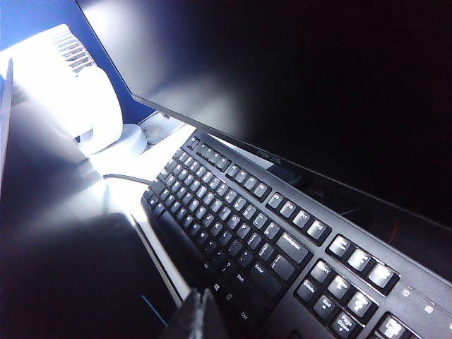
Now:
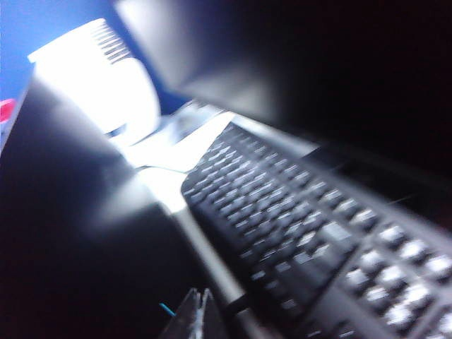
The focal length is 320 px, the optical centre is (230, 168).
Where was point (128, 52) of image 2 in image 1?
[91, 60]
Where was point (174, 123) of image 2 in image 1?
[138, 133]
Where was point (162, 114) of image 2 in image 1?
[127, 123]
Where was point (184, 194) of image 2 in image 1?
[146, 205]
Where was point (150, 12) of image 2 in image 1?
[112, 23]
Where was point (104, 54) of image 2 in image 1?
[66, 60]
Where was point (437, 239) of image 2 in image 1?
[381, 249]
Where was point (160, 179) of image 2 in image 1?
[121, 189]
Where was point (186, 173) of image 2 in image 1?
[148, 184]
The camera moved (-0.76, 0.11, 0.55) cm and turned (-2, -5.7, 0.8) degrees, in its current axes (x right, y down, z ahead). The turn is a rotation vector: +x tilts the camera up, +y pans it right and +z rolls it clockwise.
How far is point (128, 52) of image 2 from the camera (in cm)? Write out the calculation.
Same point in image 1: (91, 60)
Lens distortion: small
Corrected for the turn = (91, 60) rotated by (2, 5.7, -0.8) degrees = (124, 53)
Disparity in x = 124 - 128 = -4 px, too small to triangulate
Depth by eye ≈ 59.3 cm
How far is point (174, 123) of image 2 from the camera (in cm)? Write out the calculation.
Same point in image 1: (138, 133)
Lens distortion: small
Corrected for the turn = (138, 133) rotated by (2, 5.7, -0.8) degrees = (171, 124)
Disparity in x = 171 - 174 = -3 px, too small to triangulate
Depth by eye ≈ 72.0 cm
